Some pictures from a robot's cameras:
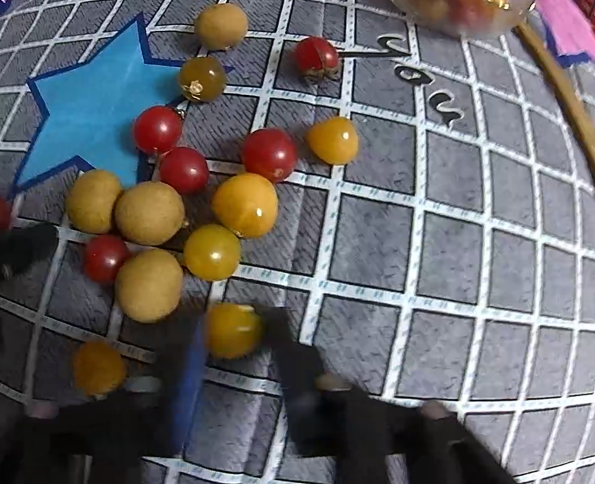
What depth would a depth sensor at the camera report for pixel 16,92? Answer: approx. 14.5 cm
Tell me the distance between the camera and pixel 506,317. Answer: approx. 13.7 cm
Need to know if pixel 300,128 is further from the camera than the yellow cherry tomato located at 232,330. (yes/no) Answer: yes
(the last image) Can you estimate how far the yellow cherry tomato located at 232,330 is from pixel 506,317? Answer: approx. 12.7 cm
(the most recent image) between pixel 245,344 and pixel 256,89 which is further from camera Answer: pixel 256,89
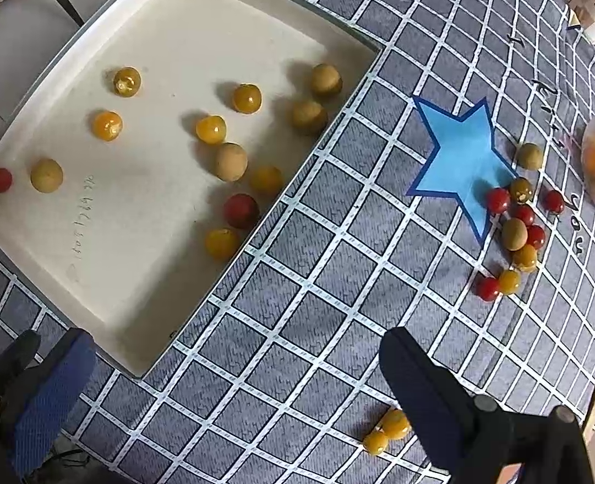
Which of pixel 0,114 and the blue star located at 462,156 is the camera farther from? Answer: pixel 0,114
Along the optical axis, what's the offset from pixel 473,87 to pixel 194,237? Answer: approx. -4.3 cm
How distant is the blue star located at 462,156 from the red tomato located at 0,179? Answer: approx. 38.4 cm
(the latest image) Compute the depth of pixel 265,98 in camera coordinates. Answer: approx. 23.7 cm
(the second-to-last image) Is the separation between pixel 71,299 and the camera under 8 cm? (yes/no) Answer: no
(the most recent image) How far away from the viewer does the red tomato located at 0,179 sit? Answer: approx. 19.0 cm
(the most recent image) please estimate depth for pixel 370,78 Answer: approx. 25.2 cm
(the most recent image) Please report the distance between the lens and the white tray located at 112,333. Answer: approx. 21.2 cm
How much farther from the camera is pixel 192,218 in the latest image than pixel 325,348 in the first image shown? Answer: 9.7 cm
